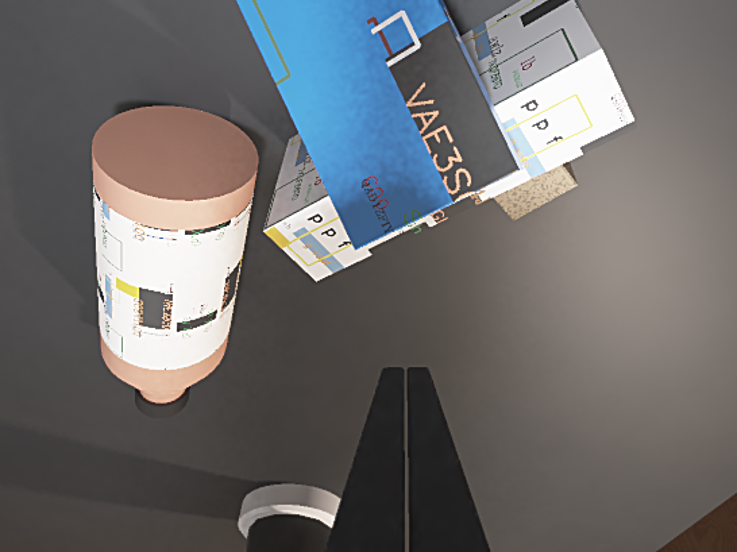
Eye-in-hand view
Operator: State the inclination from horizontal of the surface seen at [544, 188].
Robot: ~0°
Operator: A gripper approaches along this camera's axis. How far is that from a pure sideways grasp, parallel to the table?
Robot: ~44°
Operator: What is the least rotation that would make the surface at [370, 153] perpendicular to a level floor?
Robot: ~53°
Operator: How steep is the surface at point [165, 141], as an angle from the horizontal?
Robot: ~90°
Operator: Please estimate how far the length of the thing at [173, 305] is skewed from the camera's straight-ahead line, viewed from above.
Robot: ~12°
